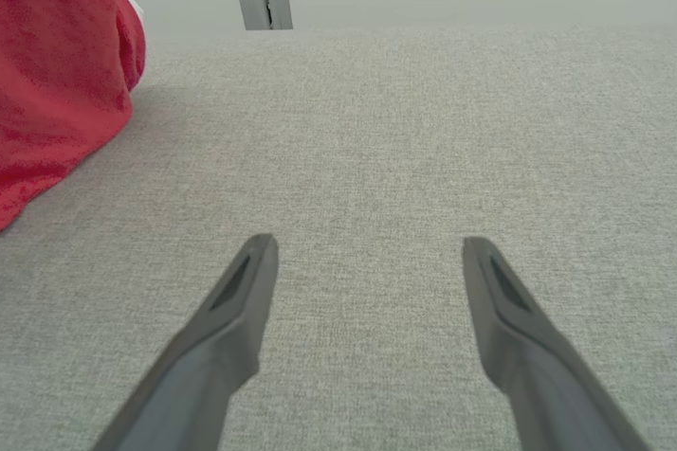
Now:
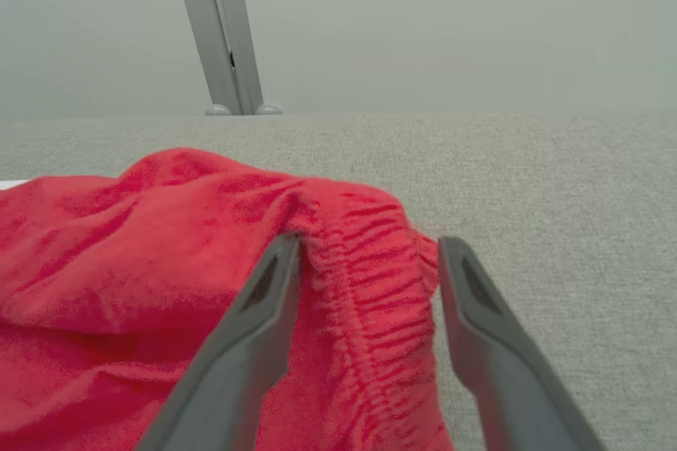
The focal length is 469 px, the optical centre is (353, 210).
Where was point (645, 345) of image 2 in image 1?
[612, 149]
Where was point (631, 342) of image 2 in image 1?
[602, 148]
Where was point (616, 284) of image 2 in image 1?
[595, 118]
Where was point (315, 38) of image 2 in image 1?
out of view
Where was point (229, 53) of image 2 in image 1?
out of view
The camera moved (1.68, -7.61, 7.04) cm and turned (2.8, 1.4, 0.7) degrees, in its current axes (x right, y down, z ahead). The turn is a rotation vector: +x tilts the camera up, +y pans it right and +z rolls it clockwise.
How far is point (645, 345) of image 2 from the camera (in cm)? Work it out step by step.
Same point in image 1: (612, 149)
Lens distortion: small
With the camera's turn undone = (612, 149) rotated by (-2.8, -1.4, -0.7) degrees = (595, 170)
Parallax in y = 170 - 345 = -175 px
Pixels from centre = 170 - 210 = -40 px
Depth = (focal length · move down - pixels from centre · move ahead) / parallax = (469 · (-7.61) - (-40) · 7.04) / (-175) = (-3569.09 - (-281.6)) / (-175) = -3287.49 / (-175) = 18.8 cm
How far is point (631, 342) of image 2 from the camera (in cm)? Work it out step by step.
Same point in image 1: (602, 148)
Lens distortion: small
With the camera's turn undone = (602, 148) rotated by (-2.8, -1.4, -0.7) degrees = (586, 169)
Parallax in y = 169 - 342 = -173 px
Pixels from centre = 169 - 210 = -41 px
Depth = (focal length · move down - pixels from centre · move ahead) / parallax = (469 · (-7.61) - (-41) · 7.04) / (-173) = (-3569.09 - (-288.64)) / (-173) = -3280.45 / (-173) = 19.0 cm
